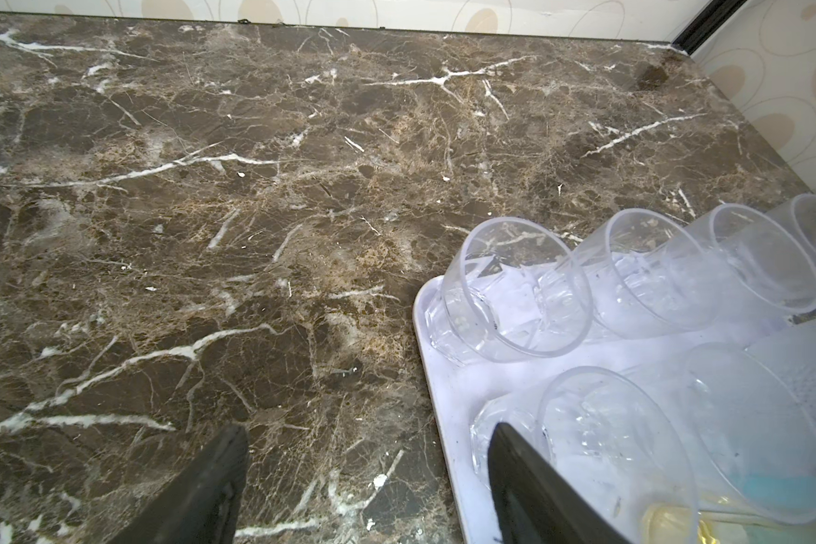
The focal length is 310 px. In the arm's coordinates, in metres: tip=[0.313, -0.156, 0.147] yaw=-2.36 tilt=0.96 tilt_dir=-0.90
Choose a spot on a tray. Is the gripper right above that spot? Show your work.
Tray: at (461, 387)
Going straight down, the gripper lands at: (329, 444)
Gap right in the image ≈ 0.097 m
Gap up in the image ≈ 0.036 m
Image right, in the arm's axes = (cos(yaw), sin(yaw)) = (cos(-2.36), sin(-2.36)) = (-0.710, -0.704)
Image up, in the arm's axes = (-sin(yaw), cos(yaw)) = (0.704, -0.710)
Move = gap right × image right + gap up × image up = 0.097 × (-0.710, -0.704) + 0.036 × (0.704, -0.710) = (-0.044, -0.094) m
Target = tip + move = (0.313, -0.156) + (-0.044, -0.094) = (0.269, -0.250) m
Distance to move = √((-0.044)² + (-0.094)²) = 0.104 m
Lined up (within 0.02 m)? 0.104 ≥ 0.02, so no
